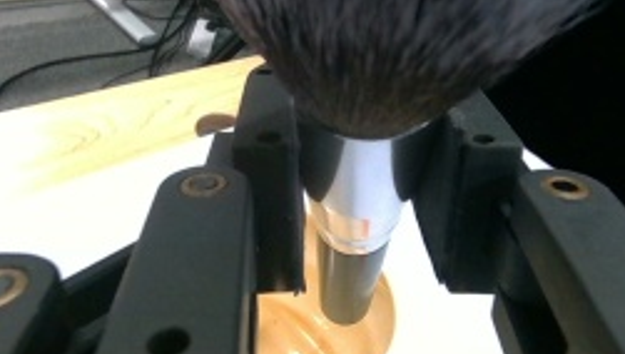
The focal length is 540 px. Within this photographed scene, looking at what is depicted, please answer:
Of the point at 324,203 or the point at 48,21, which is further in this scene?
the point at 48,21

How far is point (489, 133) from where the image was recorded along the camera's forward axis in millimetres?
87

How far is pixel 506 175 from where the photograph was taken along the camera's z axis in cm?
8.6

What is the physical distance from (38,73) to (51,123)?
122.3 cm

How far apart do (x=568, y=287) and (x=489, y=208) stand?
26 mm

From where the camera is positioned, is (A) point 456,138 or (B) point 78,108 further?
(B) point 78,108

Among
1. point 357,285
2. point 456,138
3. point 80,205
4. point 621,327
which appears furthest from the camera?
point 80,205

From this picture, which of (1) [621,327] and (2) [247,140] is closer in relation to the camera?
(1) [621,327]

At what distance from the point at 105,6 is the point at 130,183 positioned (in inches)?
64.07

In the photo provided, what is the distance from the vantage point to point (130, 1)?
1848 millimetres

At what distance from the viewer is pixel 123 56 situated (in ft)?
5.365

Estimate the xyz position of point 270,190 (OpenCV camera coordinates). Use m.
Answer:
(-0.007, 0.002, 0.090)

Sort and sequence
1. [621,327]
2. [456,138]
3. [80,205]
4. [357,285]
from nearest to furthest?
[621,327] < [456,138] < [357,285] < [80,205]

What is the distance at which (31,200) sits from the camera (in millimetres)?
310

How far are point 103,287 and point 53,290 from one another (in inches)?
0.61

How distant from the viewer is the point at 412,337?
196mm

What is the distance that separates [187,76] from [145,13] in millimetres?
1483

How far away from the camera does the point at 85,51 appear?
1596 mm

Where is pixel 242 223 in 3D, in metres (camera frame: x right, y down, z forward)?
(-0.009, 0.006, 0.072)

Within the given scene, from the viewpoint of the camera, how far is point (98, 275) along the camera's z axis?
7.7cm

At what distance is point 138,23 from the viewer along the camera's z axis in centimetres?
173.2

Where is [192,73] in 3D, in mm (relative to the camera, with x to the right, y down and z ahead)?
(-109, -95, 496)

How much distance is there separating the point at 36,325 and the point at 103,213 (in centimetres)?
27.7
